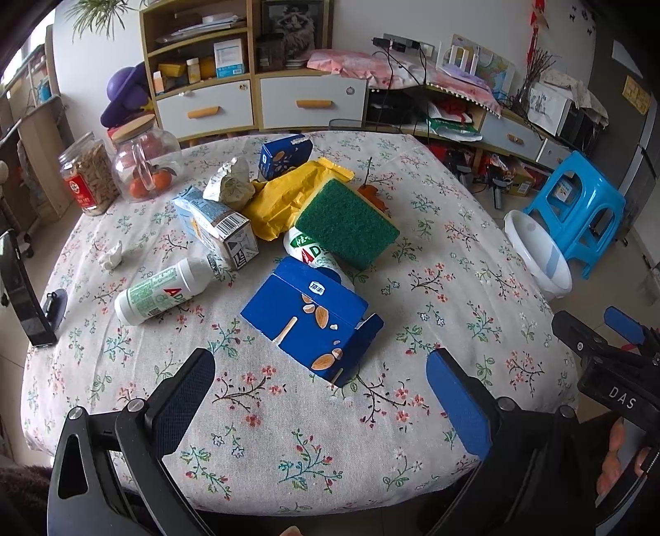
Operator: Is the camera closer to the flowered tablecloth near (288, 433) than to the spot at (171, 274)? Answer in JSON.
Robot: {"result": true}
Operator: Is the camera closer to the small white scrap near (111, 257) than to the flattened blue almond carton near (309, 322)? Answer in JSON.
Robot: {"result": false}
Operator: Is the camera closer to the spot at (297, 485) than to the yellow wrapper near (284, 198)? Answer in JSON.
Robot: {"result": true}
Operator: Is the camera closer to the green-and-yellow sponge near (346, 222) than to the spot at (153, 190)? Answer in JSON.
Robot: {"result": true}
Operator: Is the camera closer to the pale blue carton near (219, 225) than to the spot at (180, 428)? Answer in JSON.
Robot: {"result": false}
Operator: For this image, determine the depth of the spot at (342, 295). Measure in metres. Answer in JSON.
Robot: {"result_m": 0.191}
